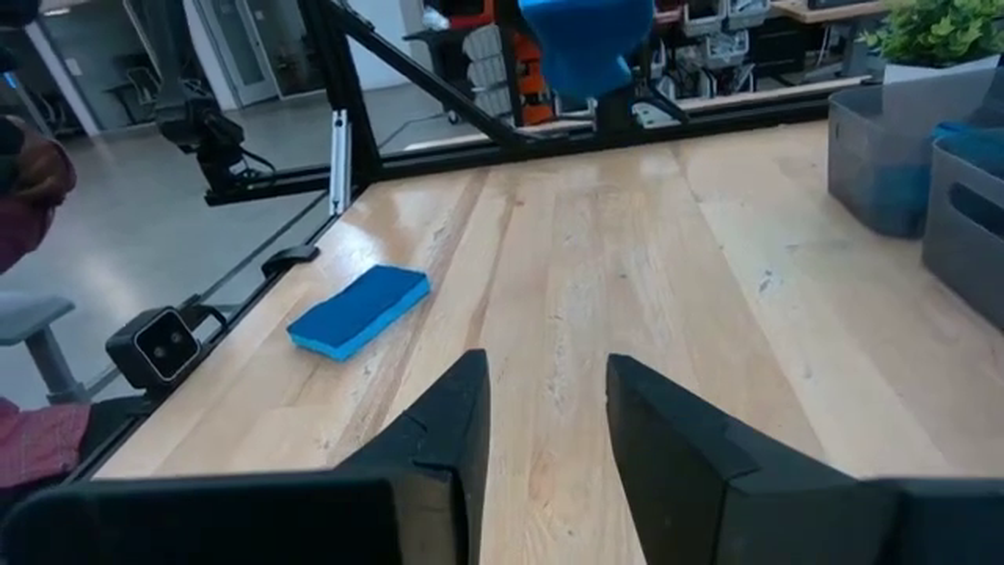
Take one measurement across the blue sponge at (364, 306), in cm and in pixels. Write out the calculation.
True span ≈ 11.0 cm
Edges: (309, 349), (409, 272)
Span in pixels = √((409 - 309)² + (349 - 272)²) = 126 px
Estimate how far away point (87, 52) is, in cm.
441.1
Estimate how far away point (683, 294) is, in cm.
37.0
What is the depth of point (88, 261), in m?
3.041
